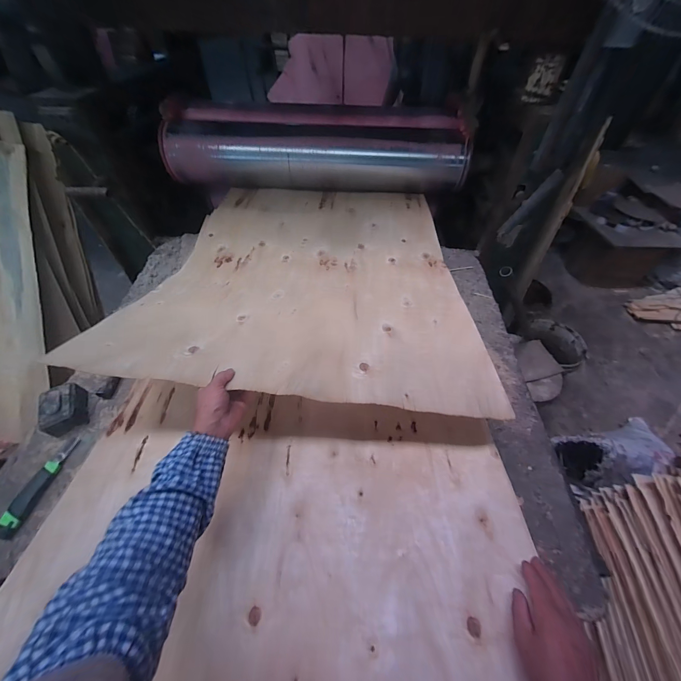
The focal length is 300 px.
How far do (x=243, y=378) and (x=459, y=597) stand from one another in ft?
1.553

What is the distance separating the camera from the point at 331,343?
620 millimetres

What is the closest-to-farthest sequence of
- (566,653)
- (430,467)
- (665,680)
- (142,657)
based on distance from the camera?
1. (142,657)
2. (566,653)
3. (430,467)
4. (665,680)

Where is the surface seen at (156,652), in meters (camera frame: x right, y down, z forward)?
(-0.183, 0.309, 0.294)

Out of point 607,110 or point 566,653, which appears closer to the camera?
point 566,653

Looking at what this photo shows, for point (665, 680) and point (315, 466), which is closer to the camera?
point (315, 466)

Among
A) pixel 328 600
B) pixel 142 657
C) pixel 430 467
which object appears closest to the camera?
pixel 142 657

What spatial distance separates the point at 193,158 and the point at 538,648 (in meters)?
1.501

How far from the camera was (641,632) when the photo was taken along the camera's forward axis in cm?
78.7

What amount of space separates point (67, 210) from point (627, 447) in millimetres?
2389

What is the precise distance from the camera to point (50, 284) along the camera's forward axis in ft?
3.892

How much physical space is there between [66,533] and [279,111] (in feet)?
4.559

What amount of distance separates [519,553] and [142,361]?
2.297ft

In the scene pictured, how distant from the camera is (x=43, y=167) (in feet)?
3.726

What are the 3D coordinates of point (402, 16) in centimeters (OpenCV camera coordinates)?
(16.2, -84.7, 77.6)

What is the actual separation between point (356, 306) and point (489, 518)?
1.647 feet

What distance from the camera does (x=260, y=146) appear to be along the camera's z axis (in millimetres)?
1074

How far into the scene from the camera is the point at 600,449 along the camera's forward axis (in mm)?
1041

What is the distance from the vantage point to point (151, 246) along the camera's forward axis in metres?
1.159

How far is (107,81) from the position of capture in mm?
938

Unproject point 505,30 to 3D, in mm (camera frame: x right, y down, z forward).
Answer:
(420, -790, 757)

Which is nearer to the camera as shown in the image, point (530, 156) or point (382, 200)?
point (530, 156)

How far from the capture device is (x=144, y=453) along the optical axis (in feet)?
1.967
